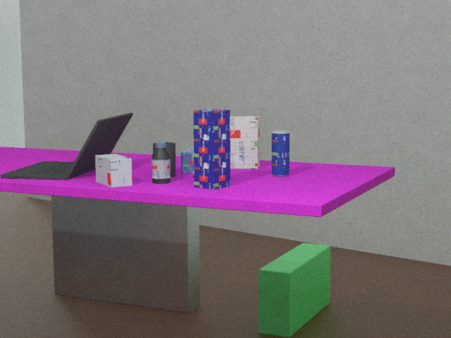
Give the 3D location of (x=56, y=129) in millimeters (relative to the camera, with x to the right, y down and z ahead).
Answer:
(-1472, -340, 7219)

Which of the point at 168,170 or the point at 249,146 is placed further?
the point at 249,146

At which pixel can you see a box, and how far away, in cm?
(211,148), 223.1 cm

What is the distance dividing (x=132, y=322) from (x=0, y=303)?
0.800 metres

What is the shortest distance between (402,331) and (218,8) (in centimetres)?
295.1

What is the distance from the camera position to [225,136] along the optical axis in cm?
225.9

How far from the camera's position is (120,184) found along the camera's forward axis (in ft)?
7.541

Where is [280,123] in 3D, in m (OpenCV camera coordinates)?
(0.376, -0.313, 5.718)

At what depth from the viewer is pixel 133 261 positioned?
4247 millimetres

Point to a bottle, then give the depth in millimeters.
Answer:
[161, 164], 2339 millimeters

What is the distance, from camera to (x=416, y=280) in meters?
4.719

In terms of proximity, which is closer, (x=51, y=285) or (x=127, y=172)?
(x=127, y=172)

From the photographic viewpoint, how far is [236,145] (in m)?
2.634

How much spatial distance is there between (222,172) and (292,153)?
3454 millimetres

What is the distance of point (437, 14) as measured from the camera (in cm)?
491.4

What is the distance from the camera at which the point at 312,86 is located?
5519 mm

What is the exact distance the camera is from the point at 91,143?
2442mm

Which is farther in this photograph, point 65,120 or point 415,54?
point 65,120

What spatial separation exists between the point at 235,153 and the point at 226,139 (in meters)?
0.376
